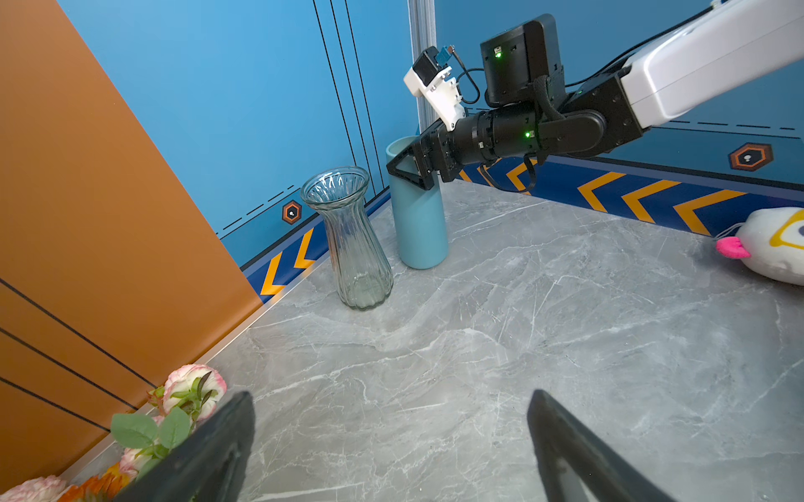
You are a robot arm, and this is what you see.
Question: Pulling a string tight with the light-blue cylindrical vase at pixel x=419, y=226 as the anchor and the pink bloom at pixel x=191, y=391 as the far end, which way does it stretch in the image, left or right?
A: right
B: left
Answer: B

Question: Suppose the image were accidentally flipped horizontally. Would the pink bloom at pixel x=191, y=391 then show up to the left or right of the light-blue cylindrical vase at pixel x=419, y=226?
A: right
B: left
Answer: A

